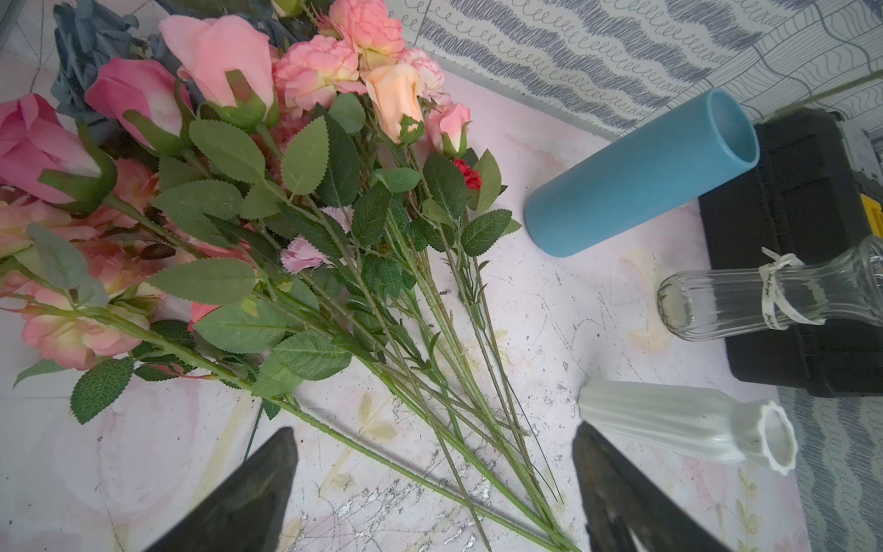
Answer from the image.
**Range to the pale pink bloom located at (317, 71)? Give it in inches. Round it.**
9 inches

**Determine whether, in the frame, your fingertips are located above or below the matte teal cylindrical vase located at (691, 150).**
below

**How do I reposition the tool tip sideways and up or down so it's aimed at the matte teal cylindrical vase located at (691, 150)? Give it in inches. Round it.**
right by 8 inches / up by 2 inches

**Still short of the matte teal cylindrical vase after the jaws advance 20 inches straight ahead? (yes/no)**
no

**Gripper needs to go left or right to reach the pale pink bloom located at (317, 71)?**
left

